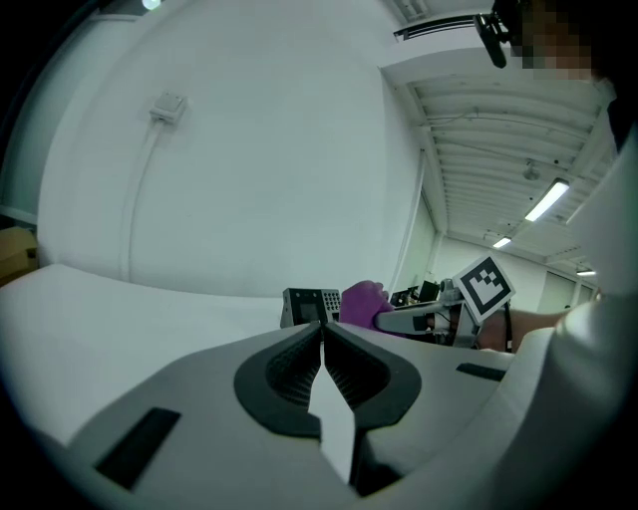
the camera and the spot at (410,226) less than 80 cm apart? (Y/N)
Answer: N
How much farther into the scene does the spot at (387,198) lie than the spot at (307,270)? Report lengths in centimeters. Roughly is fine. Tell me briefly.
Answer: The spot at (387,198) is farther by 37 cm.
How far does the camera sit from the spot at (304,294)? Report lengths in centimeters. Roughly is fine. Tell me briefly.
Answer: It's about 34 cm away.
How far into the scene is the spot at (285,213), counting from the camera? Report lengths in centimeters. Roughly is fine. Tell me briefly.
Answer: It's roughly 58 cm from the lens.
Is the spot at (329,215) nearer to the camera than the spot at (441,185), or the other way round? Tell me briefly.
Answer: The spot at (329,215) is nearer the lens.
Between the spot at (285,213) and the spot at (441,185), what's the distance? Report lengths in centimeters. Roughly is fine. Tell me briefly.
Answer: About 289 cm apart.
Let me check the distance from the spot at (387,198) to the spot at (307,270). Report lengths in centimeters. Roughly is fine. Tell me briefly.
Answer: Looks like 87 cm.
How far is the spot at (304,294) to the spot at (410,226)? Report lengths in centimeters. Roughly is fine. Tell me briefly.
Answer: About 166 cm.
